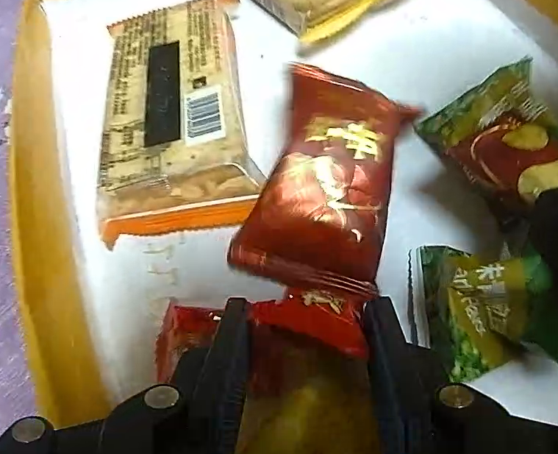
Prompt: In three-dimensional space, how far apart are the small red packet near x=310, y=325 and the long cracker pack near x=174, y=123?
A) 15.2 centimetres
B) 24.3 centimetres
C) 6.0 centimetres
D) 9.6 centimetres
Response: D

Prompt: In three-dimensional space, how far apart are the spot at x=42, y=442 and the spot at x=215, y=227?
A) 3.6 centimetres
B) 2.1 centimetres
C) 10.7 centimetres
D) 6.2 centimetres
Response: C

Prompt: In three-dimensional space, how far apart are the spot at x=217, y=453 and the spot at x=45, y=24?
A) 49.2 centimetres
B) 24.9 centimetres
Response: B

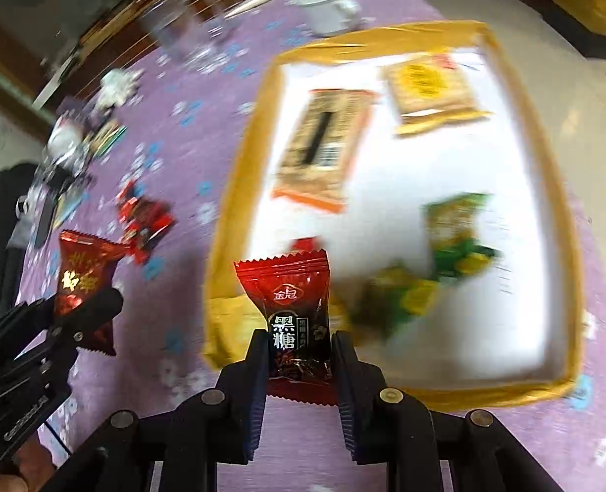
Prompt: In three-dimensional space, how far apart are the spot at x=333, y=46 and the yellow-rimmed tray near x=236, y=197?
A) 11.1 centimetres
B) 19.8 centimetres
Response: B

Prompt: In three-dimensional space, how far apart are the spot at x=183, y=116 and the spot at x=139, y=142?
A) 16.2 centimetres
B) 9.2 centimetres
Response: B

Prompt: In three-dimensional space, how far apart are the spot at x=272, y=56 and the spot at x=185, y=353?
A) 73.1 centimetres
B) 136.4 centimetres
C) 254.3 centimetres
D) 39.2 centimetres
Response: D

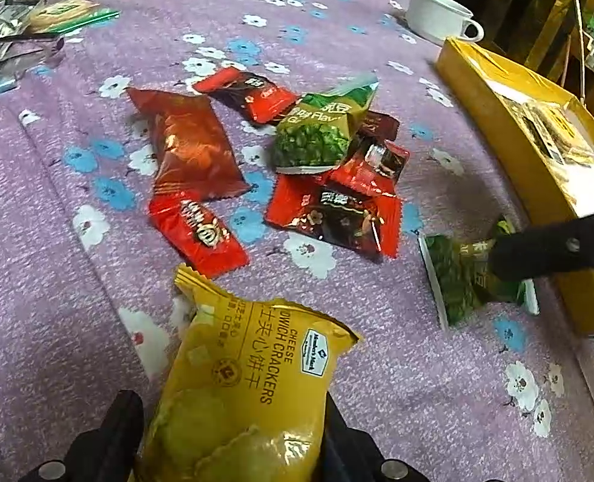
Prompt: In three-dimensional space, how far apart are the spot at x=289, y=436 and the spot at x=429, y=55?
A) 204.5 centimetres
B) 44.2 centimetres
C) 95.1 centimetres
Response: B

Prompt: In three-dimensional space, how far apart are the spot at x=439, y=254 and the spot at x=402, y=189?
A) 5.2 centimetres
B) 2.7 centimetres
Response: A

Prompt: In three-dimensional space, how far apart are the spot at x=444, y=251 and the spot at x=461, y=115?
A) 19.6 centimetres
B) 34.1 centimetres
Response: A

